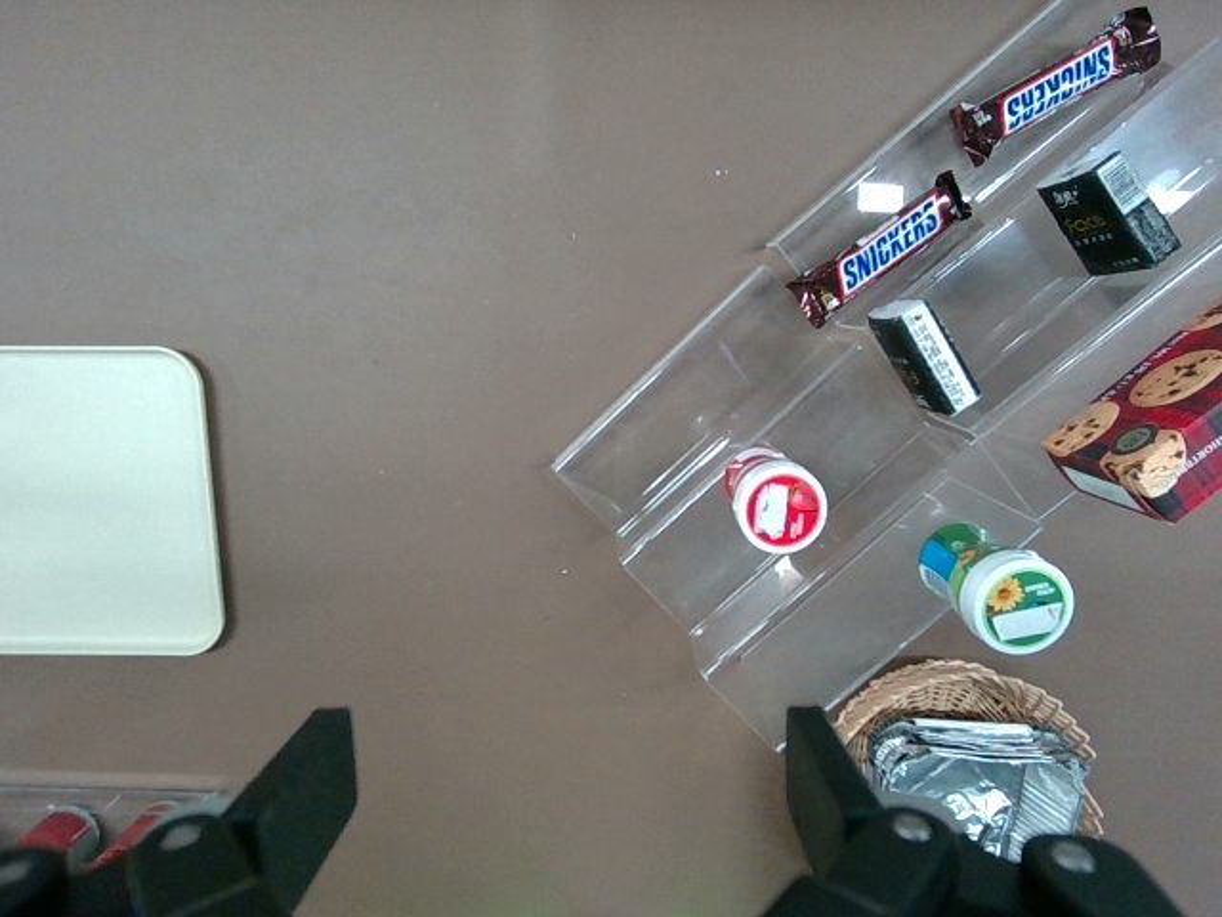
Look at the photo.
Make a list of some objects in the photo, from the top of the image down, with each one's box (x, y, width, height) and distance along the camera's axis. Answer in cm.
1. clear plastic organizer: [554, 4, 668, 741], 53.9 cm
2. brown chocolate bar: [787, 172, 185, 157], 51.0 cm
3. small black box: [867, 300, 113, 116], 43.3 cm
4. white red jar: [724, 445, 105, 109], 41.0 cm
5. white green jar: [918, 522, 157, 133], 37.3 cm
6. wicker basket: [836, 661, 268, 176], 61.4 cm

